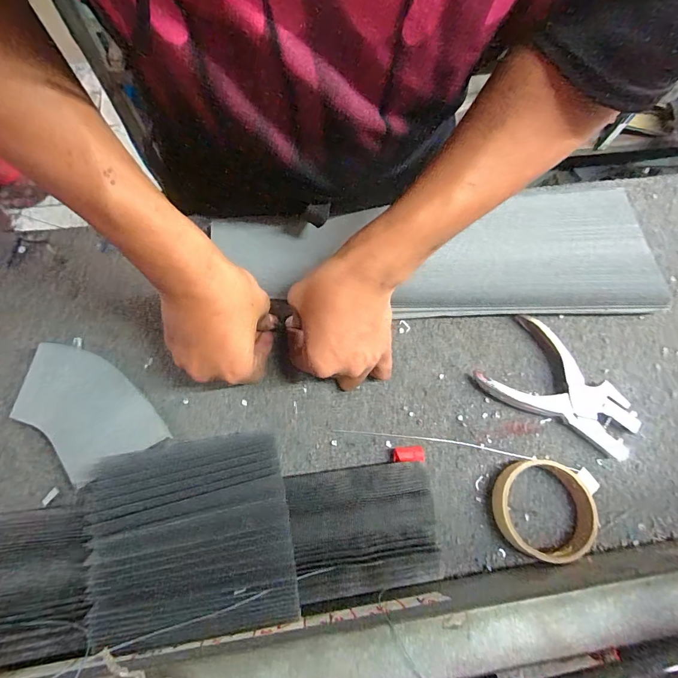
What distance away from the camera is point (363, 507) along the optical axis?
0.325 meters

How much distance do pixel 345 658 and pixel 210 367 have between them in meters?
0.228

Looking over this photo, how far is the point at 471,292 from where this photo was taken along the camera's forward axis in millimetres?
415

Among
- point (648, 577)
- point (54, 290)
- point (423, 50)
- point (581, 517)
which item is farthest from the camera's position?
point (54, 290)

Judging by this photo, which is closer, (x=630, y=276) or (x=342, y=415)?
(x=342, y=415)

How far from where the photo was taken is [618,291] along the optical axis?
1.370 ft

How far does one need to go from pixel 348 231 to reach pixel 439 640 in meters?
0.369

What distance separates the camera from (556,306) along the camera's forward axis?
40.2cm

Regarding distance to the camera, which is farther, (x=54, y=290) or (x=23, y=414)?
(x=54, y=290)

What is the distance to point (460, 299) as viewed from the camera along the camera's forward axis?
0.413 metres

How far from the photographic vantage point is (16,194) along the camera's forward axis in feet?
4.834

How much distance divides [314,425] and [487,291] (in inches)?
9.19

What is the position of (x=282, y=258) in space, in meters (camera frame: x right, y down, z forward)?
(-0.063, -0.090, 0.428)

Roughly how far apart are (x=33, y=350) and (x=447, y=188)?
0.430m

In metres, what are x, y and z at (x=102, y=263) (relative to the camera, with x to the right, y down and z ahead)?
(-0.269, -0.086, 0.434)

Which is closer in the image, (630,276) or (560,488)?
(560,488)

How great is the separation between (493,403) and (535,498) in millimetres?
94

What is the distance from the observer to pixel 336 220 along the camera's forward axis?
0.427 metres

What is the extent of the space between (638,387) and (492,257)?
204 millimetres

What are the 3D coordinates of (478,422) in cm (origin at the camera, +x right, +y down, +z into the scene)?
(14.2, 8.5, 39.0)

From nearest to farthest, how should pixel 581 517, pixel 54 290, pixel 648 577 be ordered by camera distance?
pixel 648 577 → pixel 581 517 → pixel 54 290

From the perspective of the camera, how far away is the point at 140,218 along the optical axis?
0.838 feet

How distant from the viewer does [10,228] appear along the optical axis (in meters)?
1.460
